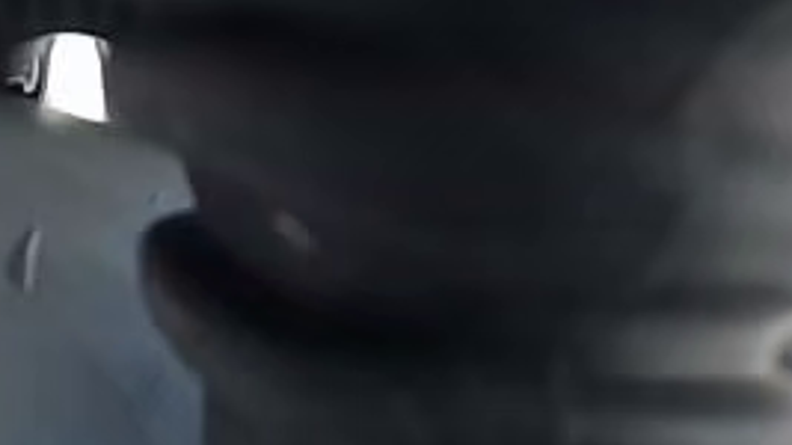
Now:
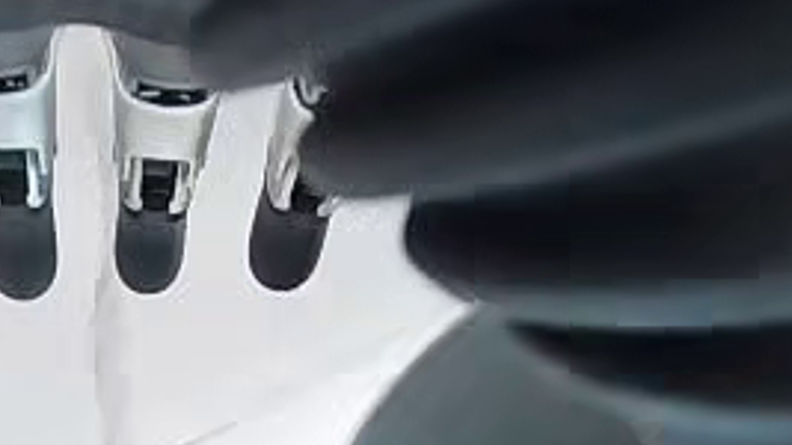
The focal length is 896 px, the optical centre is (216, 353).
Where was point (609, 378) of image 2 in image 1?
on the gripper
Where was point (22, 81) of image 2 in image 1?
on the gripper
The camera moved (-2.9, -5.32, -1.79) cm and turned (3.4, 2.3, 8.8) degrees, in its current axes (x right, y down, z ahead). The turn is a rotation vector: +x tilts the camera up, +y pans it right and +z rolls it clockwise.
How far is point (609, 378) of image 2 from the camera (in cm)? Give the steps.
In image 1: it moves with the camera, so can't triangulate
Depth by eye ≈ 5.8 cm
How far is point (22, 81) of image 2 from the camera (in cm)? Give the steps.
In image 1: it moves with the camera, so can't triangulate
Depth by eye ≈ 15.2 cm
